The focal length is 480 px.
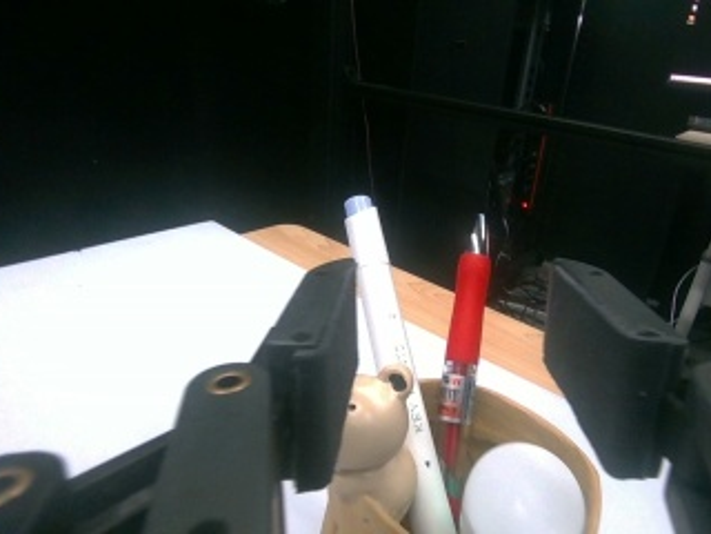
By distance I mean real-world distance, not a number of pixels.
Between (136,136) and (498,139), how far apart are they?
124.4 cm

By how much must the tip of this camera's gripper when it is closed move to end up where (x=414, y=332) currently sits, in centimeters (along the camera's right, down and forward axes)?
(2.3, 4.1, 23.6)

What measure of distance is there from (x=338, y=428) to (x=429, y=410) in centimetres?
9.1

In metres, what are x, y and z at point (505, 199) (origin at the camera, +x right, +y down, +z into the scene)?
(0.580, -0.262, 1.818)

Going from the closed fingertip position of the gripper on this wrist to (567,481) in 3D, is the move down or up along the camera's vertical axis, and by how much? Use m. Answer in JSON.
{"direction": "down", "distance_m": 0.040}

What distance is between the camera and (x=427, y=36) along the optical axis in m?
1.23

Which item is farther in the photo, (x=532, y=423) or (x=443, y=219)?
(x=443, y=219)

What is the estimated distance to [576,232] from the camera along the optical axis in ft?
5.81

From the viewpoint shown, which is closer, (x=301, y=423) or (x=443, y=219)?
(x=301, y=423)

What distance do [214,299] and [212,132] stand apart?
0.94 m

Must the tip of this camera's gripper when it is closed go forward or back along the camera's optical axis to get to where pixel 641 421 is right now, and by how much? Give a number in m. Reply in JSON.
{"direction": "back", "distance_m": 0.042}

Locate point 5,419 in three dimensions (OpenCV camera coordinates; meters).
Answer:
(-0.169, 0.074, 0.252)

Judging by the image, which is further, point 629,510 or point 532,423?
point 629,510

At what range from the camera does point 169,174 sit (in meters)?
1.18

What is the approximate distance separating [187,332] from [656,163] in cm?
153.2

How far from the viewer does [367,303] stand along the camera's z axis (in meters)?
0.16

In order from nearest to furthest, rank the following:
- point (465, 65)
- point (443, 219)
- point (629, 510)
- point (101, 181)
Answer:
1. point (629, 510)
2. point (101, 181)
3. point (465, 65)
4. point (443, 219)

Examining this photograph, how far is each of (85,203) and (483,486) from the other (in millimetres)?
1153

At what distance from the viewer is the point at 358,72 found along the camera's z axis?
132.9 cm

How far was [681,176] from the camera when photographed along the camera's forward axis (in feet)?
4.33

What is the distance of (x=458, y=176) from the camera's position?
1.41 m

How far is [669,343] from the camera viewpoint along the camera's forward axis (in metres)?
0.06

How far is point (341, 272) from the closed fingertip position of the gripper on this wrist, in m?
0.03

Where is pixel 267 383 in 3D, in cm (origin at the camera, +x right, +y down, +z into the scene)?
(-1.2, 1.6, 6.6)

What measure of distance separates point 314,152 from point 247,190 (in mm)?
221

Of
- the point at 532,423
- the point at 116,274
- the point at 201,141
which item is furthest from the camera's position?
the point at 201,141

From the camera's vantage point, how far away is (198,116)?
3.854 feet
